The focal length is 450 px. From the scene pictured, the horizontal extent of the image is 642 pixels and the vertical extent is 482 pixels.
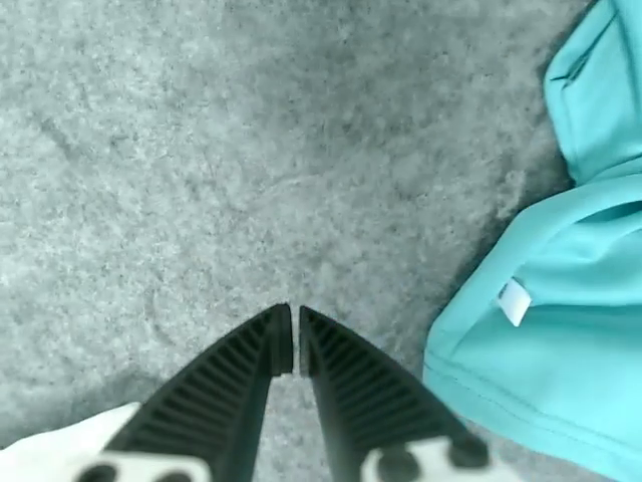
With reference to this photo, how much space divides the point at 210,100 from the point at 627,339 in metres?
0.173

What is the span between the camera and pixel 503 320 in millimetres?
178

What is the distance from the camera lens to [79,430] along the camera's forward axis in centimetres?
21.1

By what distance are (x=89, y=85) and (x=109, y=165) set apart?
2.9cm

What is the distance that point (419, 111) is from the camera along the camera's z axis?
0.171m

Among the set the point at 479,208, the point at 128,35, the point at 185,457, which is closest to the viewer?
the point at 185,457

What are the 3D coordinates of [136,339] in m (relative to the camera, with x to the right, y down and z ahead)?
(-0.079, 0.043, 0.198)

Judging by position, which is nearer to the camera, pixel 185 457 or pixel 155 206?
pixel 185 457

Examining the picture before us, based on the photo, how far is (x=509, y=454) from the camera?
0.724 ft

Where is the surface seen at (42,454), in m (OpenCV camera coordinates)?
(-0.130, 0.099, 0.212)

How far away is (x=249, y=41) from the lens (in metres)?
0.163

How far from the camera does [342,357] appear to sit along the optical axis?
0.109 meters

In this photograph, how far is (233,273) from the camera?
19.0 cm

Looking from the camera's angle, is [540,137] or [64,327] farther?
[64,327]

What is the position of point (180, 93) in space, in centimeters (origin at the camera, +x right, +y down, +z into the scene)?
(-5.1, -5.5, 16.8)

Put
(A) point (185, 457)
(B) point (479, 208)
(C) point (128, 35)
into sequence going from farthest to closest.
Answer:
(B) point (479, 208), (C) point (128, 35), (A) point (185, 457)

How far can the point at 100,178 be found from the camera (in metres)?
0.177

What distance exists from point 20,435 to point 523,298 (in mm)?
232

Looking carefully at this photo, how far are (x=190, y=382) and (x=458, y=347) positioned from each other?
12.3 centimetres

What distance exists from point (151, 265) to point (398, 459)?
142 millimetres

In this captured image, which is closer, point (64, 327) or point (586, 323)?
point (586, 323)

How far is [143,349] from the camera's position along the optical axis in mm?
200

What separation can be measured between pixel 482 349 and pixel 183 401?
5.05 inches
